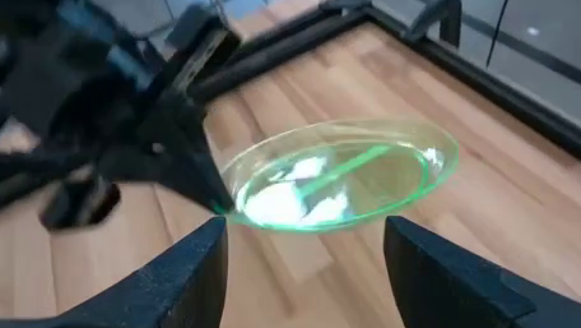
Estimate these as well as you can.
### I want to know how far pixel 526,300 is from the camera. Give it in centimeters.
6.5 cm

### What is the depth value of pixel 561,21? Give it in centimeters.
185.7 cm

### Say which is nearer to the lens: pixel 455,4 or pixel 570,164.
pixel 570,164

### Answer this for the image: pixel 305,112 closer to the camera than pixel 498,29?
yes

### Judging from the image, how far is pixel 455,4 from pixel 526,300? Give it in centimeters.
58.4 cm

